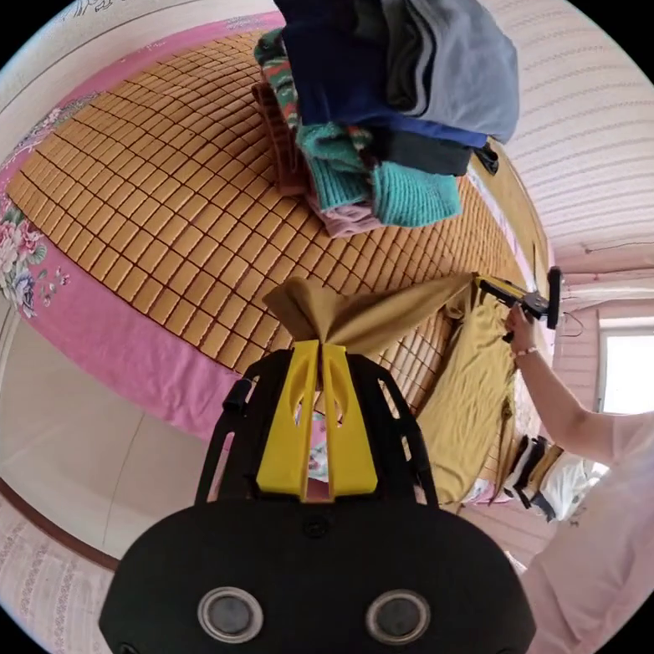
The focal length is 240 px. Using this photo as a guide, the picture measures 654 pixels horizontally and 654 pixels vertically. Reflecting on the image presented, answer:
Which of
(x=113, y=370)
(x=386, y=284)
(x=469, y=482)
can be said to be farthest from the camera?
(x=469, y=482)

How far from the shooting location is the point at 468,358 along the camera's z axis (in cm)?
45.5

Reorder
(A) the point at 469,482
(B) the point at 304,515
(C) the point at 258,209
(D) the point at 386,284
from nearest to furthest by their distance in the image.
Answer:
(B) the point at 304,515 < (C) the point at 258,209 < (D) the point at 386,284 < (A) the point at 469,482

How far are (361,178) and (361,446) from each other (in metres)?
0.253

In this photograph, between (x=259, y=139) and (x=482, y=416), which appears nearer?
(x=259, y=139)

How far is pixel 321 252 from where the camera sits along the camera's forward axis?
11.77 inches

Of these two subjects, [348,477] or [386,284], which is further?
[386,284]

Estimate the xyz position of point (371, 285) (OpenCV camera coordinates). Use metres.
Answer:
(0.064, -0.059, 0.333)

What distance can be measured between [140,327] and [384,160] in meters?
0.282

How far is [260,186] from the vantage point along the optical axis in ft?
0.870

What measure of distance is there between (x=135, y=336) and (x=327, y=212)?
25.5 cm

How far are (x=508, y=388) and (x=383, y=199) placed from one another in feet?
2.276

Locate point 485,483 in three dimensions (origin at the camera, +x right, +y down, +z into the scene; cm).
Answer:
(52.1, 49.9, 55.6)

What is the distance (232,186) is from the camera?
24.8 cm

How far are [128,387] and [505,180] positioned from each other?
142.0 cm

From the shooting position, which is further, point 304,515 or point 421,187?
point 421,187

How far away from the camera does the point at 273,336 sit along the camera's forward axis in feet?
0.874

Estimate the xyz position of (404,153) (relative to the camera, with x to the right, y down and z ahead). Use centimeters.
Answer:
(6.8, -15.5, 17.2)

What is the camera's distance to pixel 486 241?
0.552m

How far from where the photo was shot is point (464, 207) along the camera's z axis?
1.645 ft

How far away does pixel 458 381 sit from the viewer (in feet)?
1.416

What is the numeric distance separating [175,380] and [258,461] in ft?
0.680

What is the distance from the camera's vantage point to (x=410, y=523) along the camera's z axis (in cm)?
4.3
